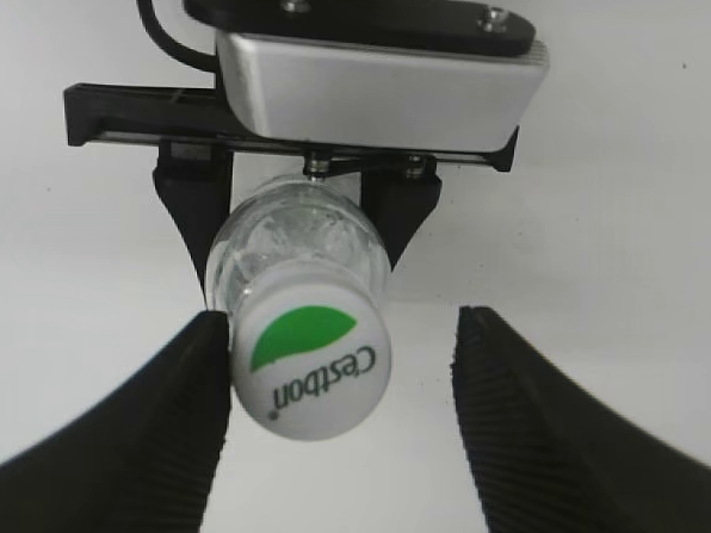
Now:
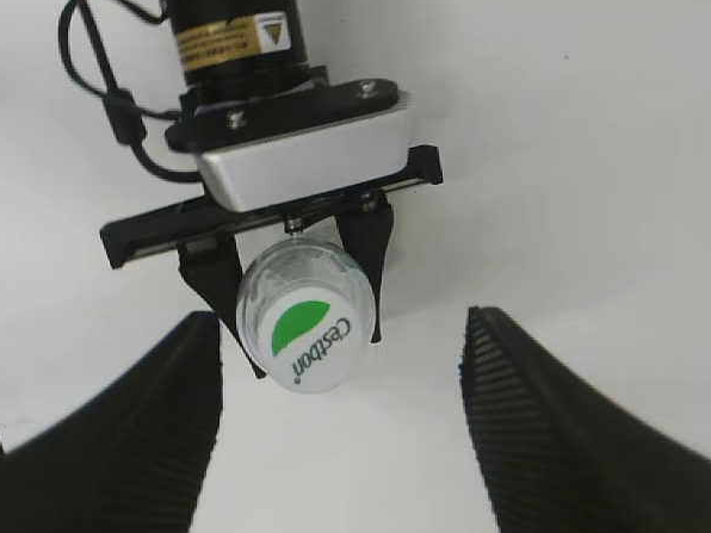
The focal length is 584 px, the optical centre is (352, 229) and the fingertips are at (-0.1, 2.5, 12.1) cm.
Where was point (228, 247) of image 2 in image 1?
[224, 167]
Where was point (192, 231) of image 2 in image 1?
[185, 132]
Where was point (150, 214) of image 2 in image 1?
[137, 90]
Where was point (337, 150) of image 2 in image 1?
[422, 95]
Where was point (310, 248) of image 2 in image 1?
[333, 210]
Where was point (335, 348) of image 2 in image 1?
[344, 387]
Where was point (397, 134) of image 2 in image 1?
[514, 99]
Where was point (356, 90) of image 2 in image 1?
[477, 14]
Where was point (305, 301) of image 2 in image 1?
[319, 305]
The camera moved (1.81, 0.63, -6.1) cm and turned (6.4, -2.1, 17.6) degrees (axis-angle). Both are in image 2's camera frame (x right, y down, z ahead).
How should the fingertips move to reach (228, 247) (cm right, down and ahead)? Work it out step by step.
In image 1: (224, 167)
Lens distortion: small
Corrected for the turn = (224, 167) rotated by (-6.4, 2.1, -17.6) degrees = (243, 270)
Disparity in y = 270 − 247 = 23 px
Pixels from centre = 270 − 229 = 41 px
Depth = (focal length × move down − pixels from centre × move ahead) / disparity = (584 × 0.63 − 41 × (-6.1)) / 23 = (367.92 − (-250.1)) / 23 = 618.02 / 23 = 26.9 cm
Right of the camera = (x − centre x) × depth / focal length = (228 − 352) × 26.9 / 584 = -5.7 cm
Down from the camera = (y − centre y) × depth / focal length = (247 − 229) × 26.9 / 584 = 0.8 cm
From the fingertips = (right, down, depth) − fingertips = (-5.7, 0.8, 26.9) − (-0.1, 2.5, 12.1) = (-5.6, -1.7, 14.8) cm
If I closed now, would that point be between the fingertips? no
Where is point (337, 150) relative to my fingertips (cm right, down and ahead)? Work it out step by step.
In image 1: (422, 95)
Lens distortion: small
Corrected for the turn = (422, 95) rotated by (-6.4, 2.1, -17.6) degrees = (408, 143)
Disparity in x = 408 − 337 = 71 px
Pixels from centre = 408 − 352 = 56 px
Depth = (focal length × move right − pixels from centre × move ahead) / disparity = (584 × 1.81 − 56 × (-6.1)) / 71 = (1057.04 − (-341.6)) / 71 = 1398.64 / 71 = 19.7 cm
Right of the camera = (x − centre x) × depth / focal length = (337 − 352) × 19.7 / 584 = -0.5 cm
Down from the camera = (y − centre y) × depth / focal length = (150 − 229) × 19.7 / 584 = -2.7 cm
From the fingertips = (right, down, depth) − fingertips = (-0.5, -2.7, 19.7) − (-0.1, 2.5, 12.1) = (-0.4, -5.2, 7.6) cm
If I closed now, would that point be between the fingertips? no
